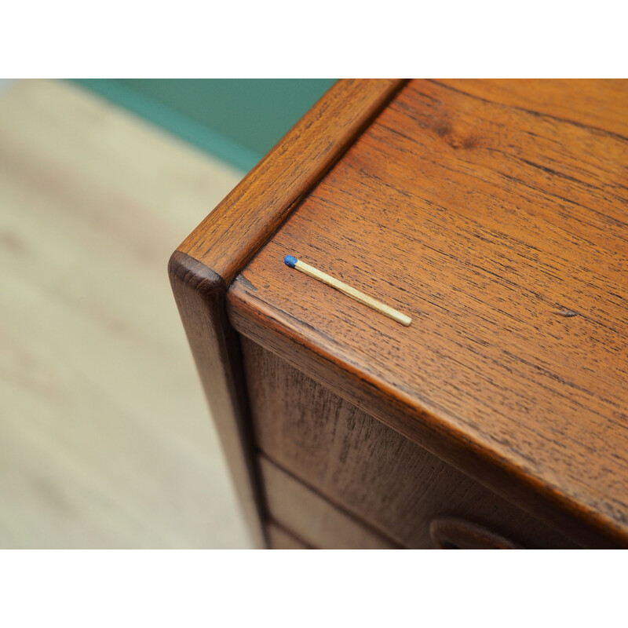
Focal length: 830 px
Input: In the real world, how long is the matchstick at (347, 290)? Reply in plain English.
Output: It's 4 centimeters long.
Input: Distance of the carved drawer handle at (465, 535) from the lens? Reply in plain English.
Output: About 29 centimeters from the camera.
